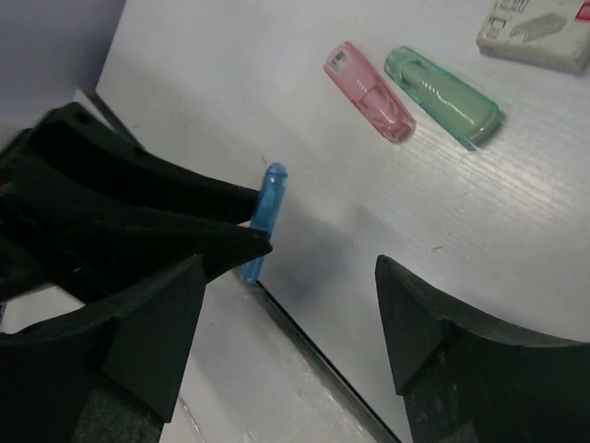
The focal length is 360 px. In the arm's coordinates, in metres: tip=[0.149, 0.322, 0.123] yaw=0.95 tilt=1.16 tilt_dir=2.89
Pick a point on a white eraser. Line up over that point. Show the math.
White eraser: at (541, 32)
Spot straight below the gripper: (400, 269)
Error right in the image ≈ 0.088 m
Error up in the image ≈ 0.116 m
Image right, in the arm's axes = (cos(yaw), sin(yaw)) = (cos(0.95), sin(0.95)) = (0.582, 0.813)
Image up, in the arm's axes = (-sin(yaw), cos(yaw)) = (-0.813, 0.582)
Move = error right × image right + error up × image up = 0.088 × (0.582, 0.813) + 0.116 × (-0.813, 0.582) = (-0.043, 0.139) m
Goal = tip + move = (0.149, 0.322) + (-0.043, 0.139) = (0.106, 0.461) m
Length of the move = √((-0.043)² + 0.139²) = 0.145 m
Already lined up (within 0.02 m)? 0.145 ≥ 0.02, so no
